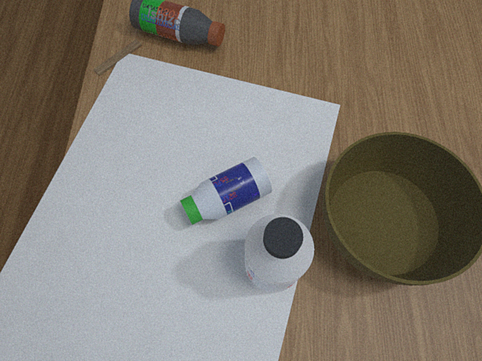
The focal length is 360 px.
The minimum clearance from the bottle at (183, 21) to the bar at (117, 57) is 0.014 m.
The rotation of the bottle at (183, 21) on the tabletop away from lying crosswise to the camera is 21°.
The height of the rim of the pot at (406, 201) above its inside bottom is 0.062 m.
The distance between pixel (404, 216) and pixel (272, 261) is 0.199 m.
